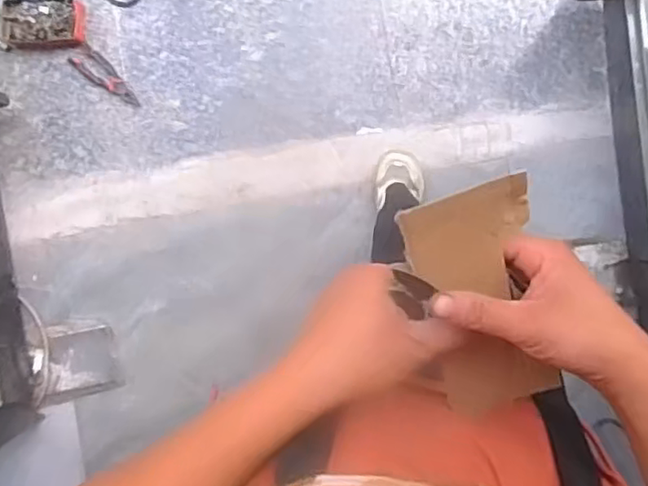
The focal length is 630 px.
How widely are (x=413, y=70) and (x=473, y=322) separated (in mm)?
1119

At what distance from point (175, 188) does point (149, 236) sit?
0.121m

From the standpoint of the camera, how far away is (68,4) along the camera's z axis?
54.53 inches

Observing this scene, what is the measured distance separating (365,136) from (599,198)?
0.529 metres

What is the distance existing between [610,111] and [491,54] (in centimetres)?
28.5

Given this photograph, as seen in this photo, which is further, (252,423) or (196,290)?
(196,290)

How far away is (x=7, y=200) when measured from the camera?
1449mm

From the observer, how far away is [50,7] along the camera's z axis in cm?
138.2

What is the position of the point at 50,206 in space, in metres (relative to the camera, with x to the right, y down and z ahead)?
(-0.620, -0.088, 1.458)

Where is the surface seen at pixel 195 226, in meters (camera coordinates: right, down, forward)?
(-0.290, -0.043, 1.442)

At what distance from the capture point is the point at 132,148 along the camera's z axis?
4.745ft

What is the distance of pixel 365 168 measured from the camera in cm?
140.2

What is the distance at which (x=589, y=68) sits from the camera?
136.2 centimetres

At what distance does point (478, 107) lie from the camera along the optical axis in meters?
1.394

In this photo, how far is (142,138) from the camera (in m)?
1.446

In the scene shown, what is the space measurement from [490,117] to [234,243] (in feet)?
2.116

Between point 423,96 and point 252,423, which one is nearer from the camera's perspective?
point 252,423

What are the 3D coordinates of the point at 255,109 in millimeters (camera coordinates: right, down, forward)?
(-157, -311, 1437)

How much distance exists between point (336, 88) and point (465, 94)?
294 mm

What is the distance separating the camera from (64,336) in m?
1.445

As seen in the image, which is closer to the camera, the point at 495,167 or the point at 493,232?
the point at 493,232
